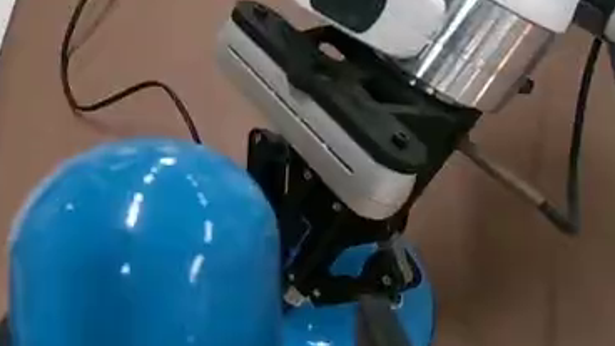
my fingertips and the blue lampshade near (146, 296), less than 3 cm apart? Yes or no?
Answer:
No.
